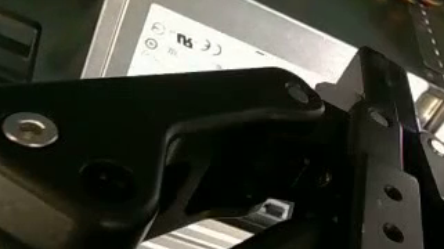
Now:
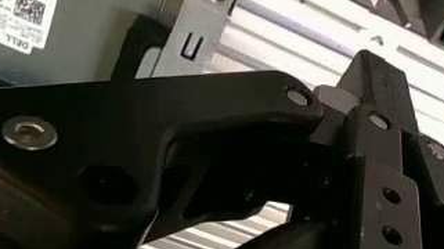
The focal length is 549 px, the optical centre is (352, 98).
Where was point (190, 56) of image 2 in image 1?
hidden
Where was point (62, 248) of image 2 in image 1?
on the gripper
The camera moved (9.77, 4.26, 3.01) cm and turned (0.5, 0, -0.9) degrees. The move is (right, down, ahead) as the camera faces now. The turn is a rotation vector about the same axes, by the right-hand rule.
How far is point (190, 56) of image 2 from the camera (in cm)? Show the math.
Same point in image 1: hidden, so can't triangulate
Depth ~ 20.1 cm
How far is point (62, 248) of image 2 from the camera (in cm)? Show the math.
Same point in image 1: it moves with the camera, so can't triangulate
Depth ~ 6.4 cm
